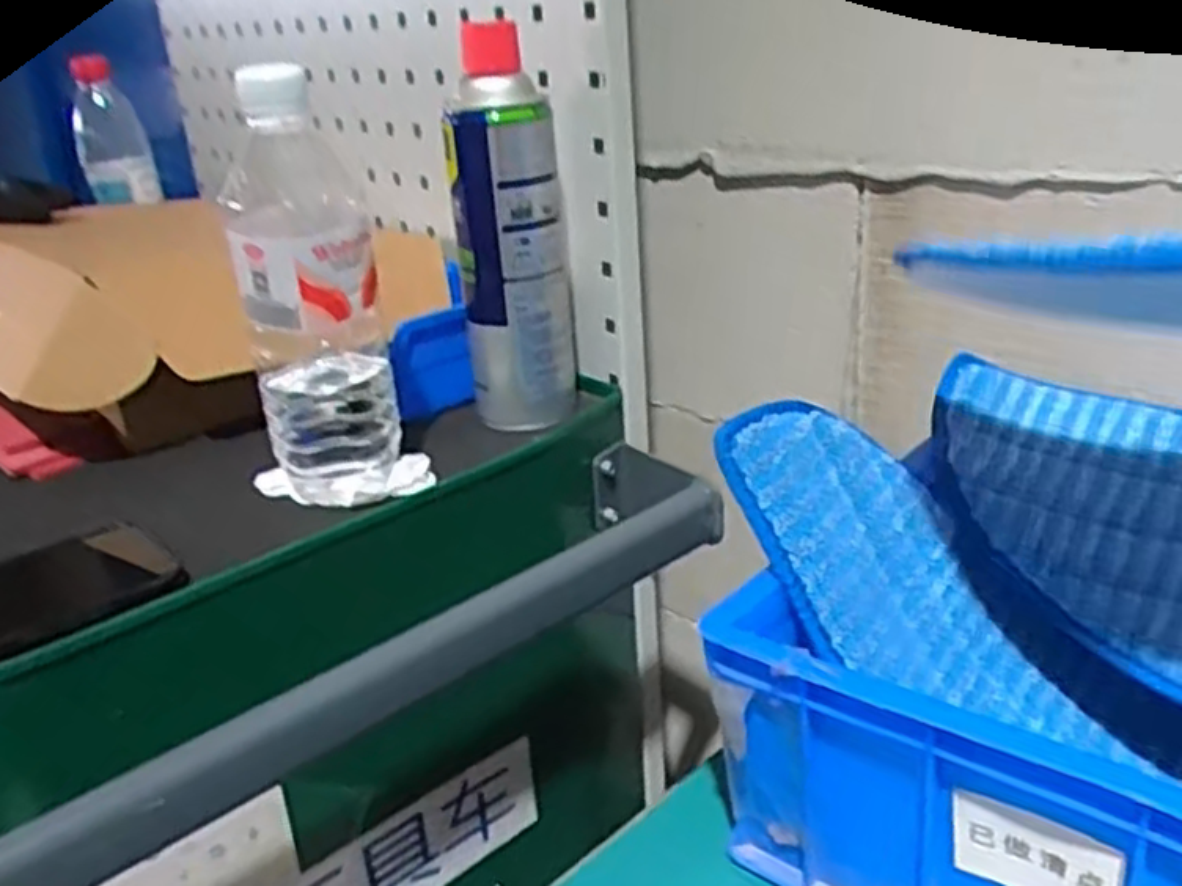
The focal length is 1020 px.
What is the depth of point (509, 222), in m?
0.59
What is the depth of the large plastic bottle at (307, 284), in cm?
53.2
